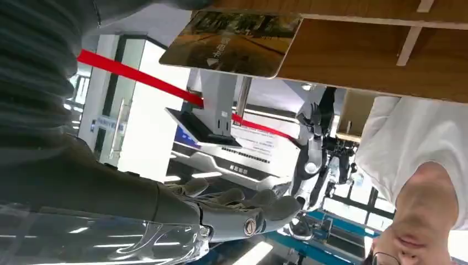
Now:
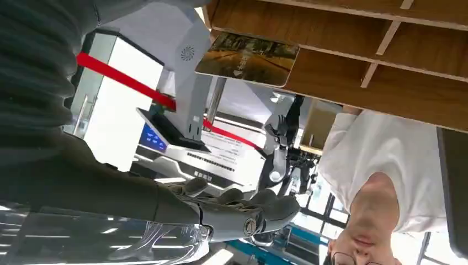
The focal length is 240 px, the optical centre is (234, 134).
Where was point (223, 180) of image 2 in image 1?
[259, 173]
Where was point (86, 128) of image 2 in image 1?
[125, 130]
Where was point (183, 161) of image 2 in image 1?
[218, 156]
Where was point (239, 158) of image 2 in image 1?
[274, 150]
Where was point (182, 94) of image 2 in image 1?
[208, 90]
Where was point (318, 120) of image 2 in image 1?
[355, 105]
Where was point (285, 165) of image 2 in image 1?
[320, 155]
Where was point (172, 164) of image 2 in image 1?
[208, 159]
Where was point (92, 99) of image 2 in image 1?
[128, 102]
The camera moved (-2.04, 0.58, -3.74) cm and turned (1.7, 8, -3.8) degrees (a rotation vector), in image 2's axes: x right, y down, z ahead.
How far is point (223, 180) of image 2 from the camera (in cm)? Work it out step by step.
Match in image 1: (259, 173)
Lens distortion: small
With the camera's turn undone = (259, 173) rotated by (-1.7, -8, 3.8) degrees = (223, 181)
Shift in y = 181 - 180 = 1 px, too small to triangulate
Estimated depth ≈ 765.8 cm
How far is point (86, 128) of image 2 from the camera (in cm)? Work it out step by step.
Match in image 1: (125, 130)
Lens distortion: small
With the camera's turn undone = (125, 130) rotated by (-1.7, -8, 3.8) degrees = (82, 128)
Shift in x = 82 - 86 = -4 px, too small to triangulate
Estimated depth ≈ 296.5 cm
